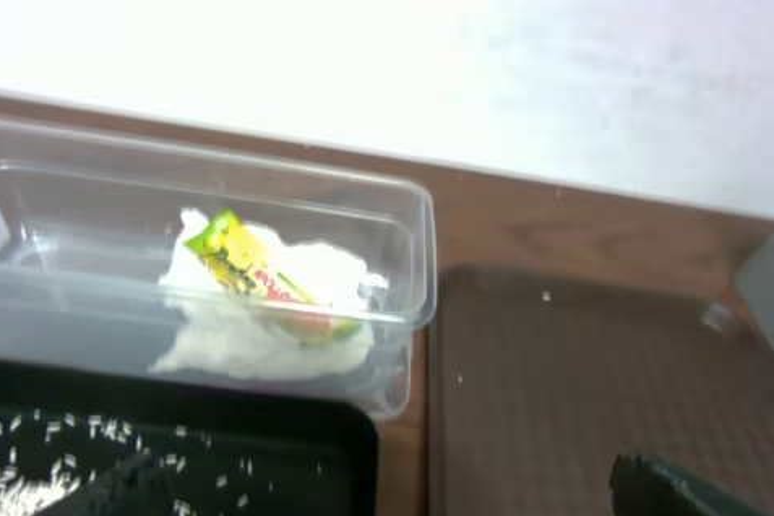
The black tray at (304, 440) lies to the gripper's left.
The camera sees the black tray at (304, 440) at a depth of 337mm.
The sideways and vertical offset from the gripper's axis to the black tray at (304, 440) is 54mm to the left and 161mm down.
